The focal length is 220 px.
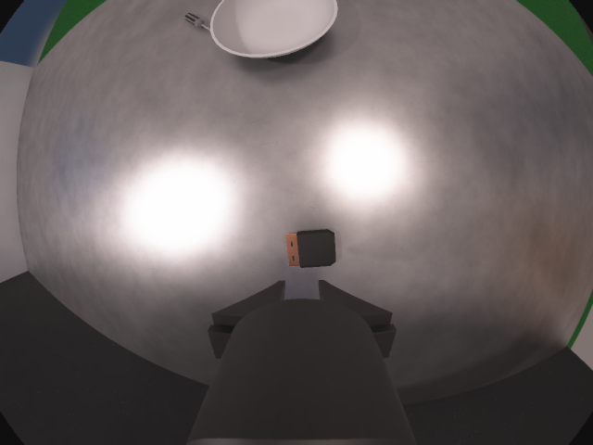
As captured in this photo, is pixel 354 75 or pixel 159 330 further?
pixel 159 330

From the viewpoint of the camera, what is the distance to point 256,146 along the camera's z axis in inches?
8.10

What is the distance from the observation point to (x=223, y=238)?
22.7 centimetres

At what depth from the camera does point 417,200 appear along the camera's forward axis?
19.8 centimetres

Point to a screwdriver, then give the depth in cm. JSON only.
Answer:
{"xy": [195, 20], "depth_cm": 16.9}

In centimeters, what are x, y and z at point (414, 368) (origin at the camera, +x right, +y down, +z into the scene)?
(17.3, 21.4, 23.8)

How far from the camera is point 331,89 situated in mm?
187

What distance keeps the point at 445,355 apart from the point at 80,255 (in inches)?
25.88

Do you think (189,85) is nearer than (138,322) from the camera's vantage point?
Yes

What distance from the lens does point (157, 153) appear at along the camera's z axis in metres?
0.218

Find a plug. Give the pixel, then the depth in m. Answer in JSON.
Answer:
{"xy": [311, 248], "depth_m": 0.210}

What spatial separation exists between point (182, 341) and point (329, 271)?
25.1cm

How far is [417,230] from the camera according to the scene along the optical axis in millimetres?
204

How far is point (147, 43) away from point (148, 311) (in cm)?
40.8

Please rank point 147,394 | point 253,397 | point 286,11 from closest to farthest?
point 253,397 → point 286,11 → point 147,394

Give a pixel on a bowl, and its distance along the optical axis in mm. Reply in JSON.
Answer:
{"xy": [271, 25], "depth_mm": 173}

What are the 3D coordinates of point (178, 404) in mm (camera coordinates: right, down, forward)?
(-190, 293, 228)

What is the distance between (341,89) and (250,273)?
8.44 inches

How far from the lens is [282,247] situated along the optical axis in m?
0.222

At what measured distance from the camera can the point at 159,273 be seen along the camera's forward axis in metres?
0.248
